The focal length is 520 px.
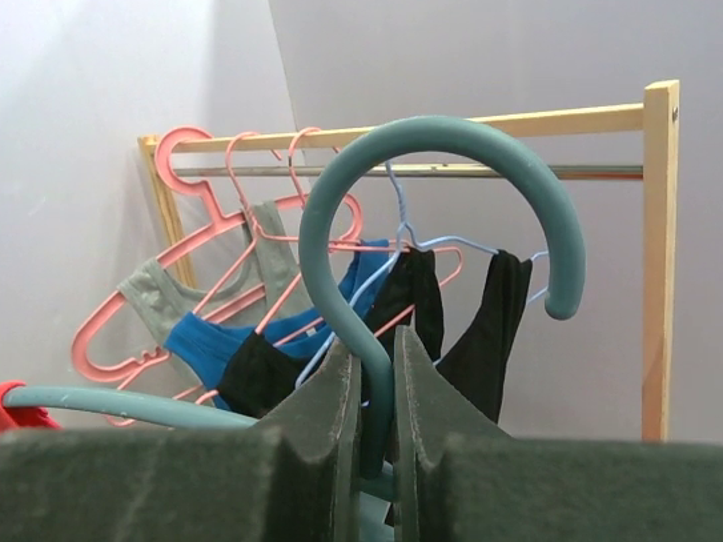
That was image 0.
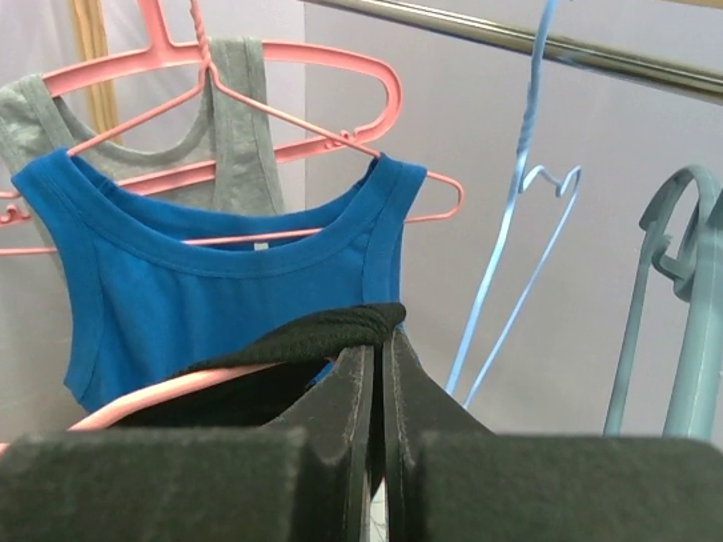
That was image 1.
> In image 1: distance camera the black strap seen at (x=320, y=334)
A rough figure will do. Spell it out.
five inches
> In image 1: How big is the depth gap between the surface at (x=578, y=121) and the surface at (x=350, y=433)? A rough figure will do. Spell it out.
sixteen inches
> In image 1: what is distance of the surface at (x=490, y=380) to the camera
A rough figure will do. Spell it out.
twenty-seven inches
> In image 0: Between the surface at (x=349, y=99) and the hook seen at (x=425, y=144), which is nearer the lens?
the hook seen at (x=425, y=144)
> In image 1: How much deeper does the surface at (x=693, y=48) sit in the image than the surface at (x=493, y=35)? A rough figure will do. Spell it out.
seven inches
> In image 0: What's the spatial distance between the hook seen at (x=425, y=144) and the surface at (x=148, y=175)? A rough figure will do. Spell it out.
twenty-seven inches
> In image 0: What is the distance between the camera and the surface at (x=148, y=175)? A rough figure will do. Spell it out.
twenty-eight inches
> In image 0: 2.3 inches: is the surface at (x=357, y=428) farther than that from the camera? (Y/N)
Y
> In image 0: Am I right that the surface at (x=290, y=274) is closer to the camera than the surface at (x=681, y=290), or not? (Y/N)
N
